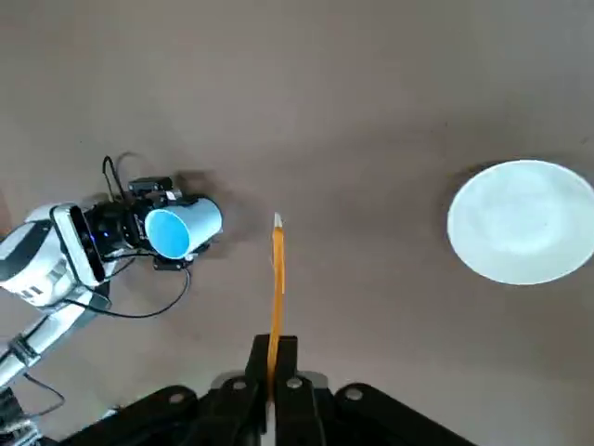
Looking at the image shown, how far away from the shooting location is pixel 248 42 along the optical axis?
0.425 m

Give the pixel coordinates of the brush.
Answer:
(277,287)

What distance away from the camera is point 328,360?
21.45 inches

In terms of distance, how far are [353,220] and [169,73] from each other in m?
0.320

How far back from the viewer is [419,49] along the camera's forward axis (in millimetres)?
351

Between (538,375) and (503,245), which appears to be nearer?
(503,245)

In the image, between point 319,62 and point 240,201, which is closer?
point 319,62

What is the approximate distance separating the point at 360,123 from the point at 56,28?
0.509 m

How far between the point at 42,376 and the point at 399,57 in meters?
1.279

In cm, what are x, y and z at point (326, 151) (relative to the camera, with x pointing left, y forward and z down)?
(-3.3, 43.0, -8.7)

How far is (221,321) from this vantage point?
62.1 centimetres

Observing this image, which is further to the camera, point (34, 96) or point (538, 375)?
point (34, 96)

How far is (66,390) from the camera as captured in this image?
1025 millimetres

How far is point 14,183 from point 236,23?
649mm

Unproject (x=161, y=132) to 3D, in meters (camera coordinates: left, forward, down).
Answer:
(0.202, 0.532, -0.137)

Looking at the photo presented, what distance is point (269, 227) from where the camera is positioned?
1.656 ft

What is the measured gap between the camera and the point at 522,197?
0.344 metres

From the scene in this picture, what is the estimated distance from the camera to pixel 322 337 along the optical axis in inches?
21.00
